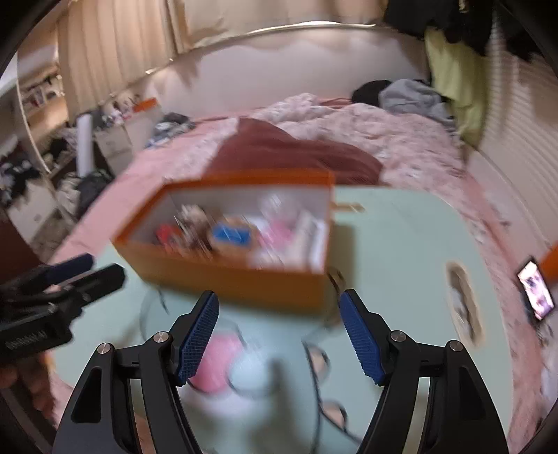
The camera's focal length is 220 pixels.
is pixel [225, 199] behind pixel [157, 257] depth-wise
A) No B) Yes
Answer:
B
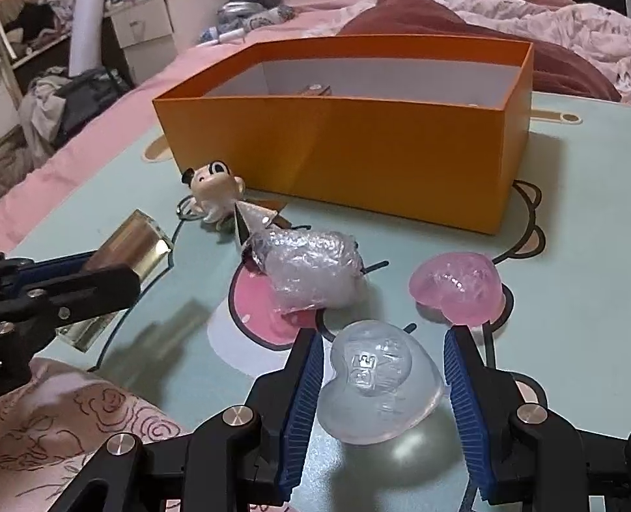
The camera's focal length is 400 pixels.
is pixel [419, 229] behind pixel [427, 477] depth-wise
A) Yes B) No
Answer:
A
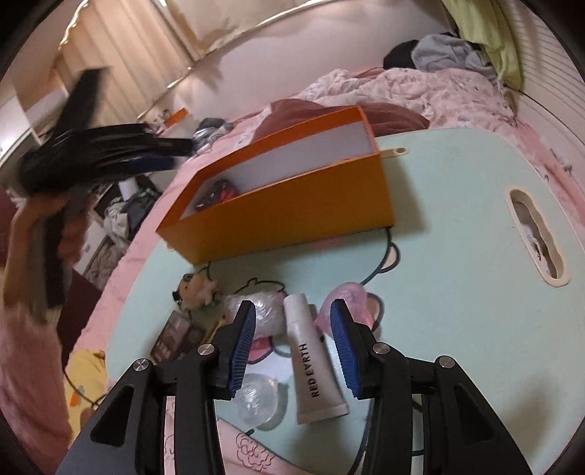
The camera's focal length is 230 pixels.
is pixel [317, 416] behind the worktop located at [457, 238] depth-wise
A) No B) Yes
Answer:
A
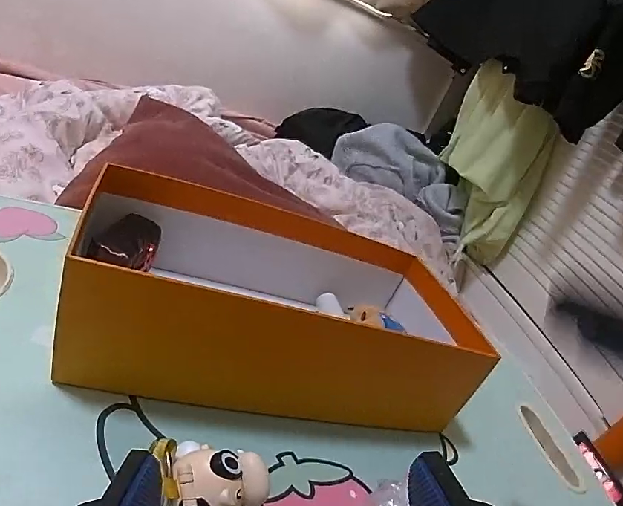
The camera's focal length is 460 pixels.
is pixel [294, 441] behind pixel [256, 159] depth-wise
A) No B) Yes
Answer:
A
